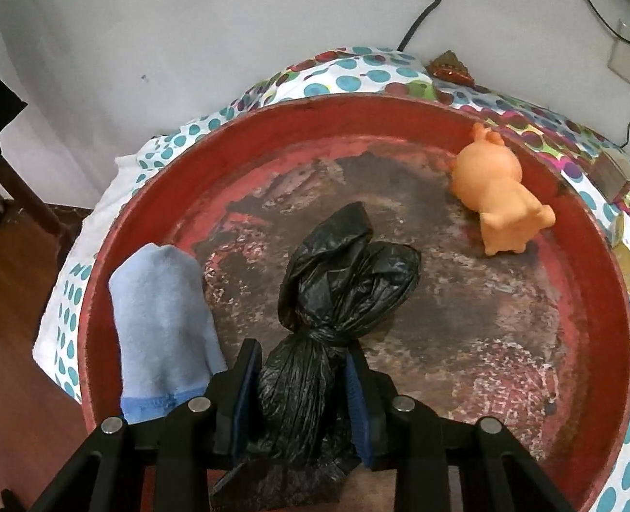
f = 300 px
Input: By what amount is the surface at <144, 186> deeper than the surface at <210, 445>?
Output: The front-to-back separation from the surface at <210, 445> back to the surface at <144, 186> is 0.104 m.
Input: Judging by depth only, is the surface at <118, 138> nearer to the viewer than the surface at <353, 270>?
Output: No
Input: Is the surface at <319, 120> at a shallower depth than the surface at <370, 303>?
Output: No
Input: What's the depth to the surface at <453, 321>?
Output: The camera is separated from the surface at <453, 321> by 0.148 m.
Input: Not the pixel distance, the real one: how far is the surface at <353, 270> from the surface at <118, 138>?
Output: Going straight from the surface at <353, 270> to the surface at <118, 138> covers 0.732 m.
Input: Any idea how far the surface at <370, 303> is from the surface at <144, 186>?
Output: Straight-line distance, the surface at <370, 303> to the surface at <144, 186>: 0.156 m.
